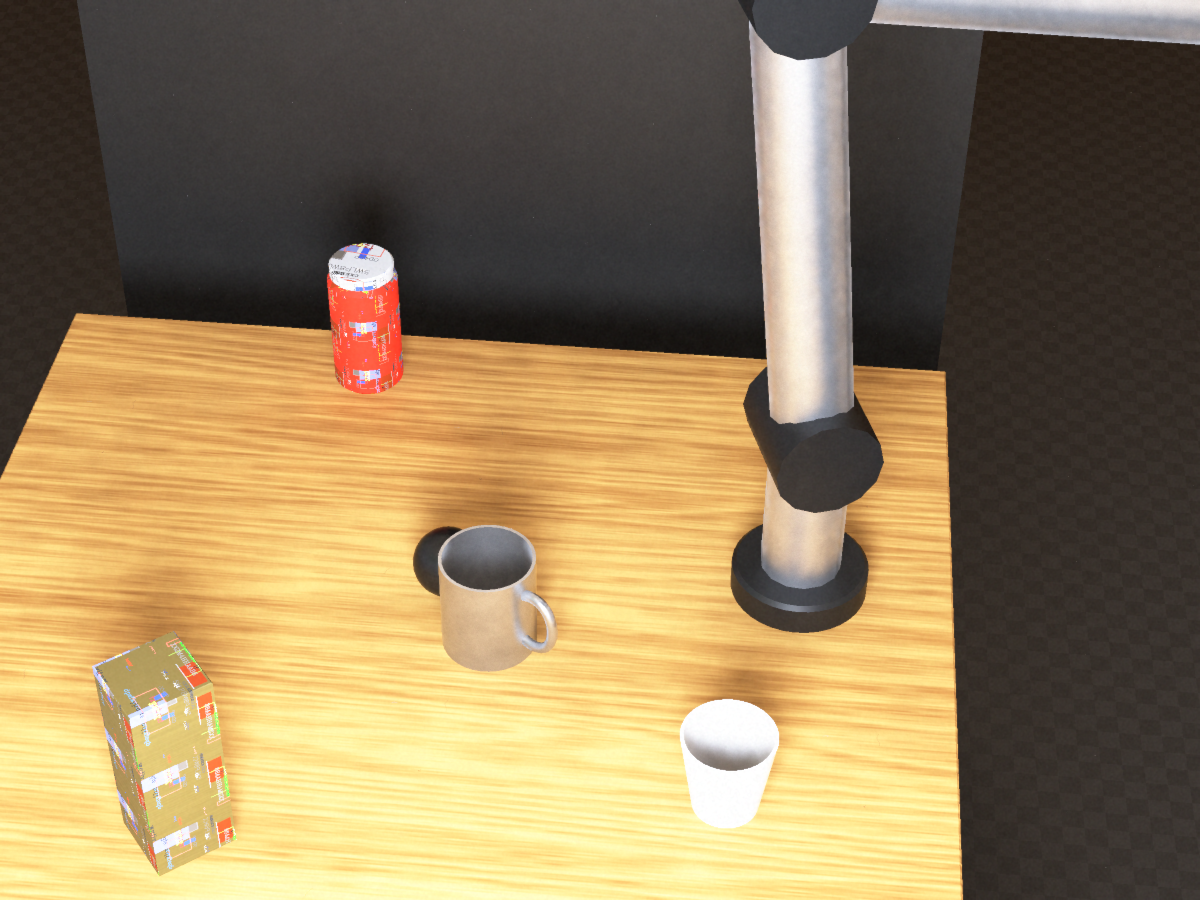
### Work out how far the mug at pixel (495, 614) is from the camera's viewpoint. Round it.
2.0 meters

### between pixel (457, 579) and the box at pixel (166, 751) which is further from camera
pixel (457, 579)

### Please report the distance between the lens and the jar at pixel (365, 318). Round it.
2.3 meters

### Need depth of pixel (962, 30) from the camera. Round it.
2.3 meters

